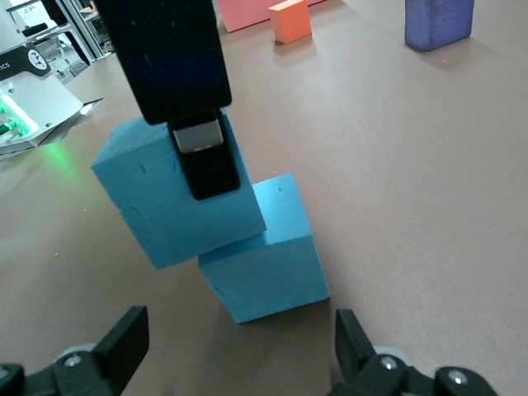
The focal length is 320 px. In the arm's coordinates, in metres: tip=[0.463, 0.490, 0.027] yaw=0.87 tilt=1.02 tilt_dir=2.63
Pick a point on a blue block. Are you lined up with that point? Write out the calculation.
Blue block: pixel (266, 274)
Spot straight below the gripper: (266, 347)
Error right in the picture ≈ 0.013 m
Error up in the picture ≈ 0.022 m
Picture right, in the arm's axes = (cos(yaw), sin(yaw)) = (cos(0.87), sin(0.87)) = (0.645, 0.764)
Picture up, in the arm's axes = (-sin(yaw), cos(yaw)) = (-0.764, 0.645)
Move = error right × picture right + error up × picture up = 0.013 × (0.645, 0.764) + 0.022 × (-0.764, 0.645) = (-0.008, 0.024) m
Target = tip + move = (0.463, 0.490) + (-0.008, 0.024) = (0.455, 0.514) m
Distance to move = √((-0.008)² + 0.024²) = 0.025 m
Lined up (within 0.02 m)? 0.025 ≥ 0.02, so no
